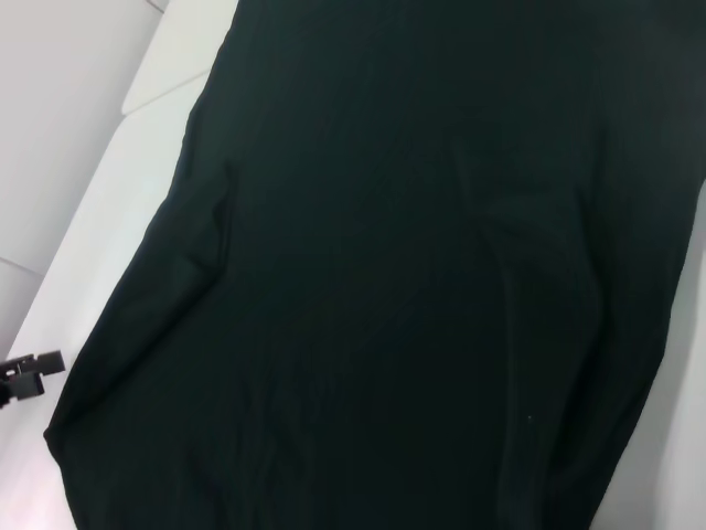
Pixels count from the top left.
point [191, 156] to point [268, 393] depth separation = 223 mm
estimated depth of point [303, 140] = 468 mm
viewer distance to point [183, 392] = 441 mm
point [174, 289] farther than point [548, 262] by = 226 mm
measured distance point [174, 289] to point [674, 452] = 373 mm
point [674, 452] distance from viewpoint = 225 mm
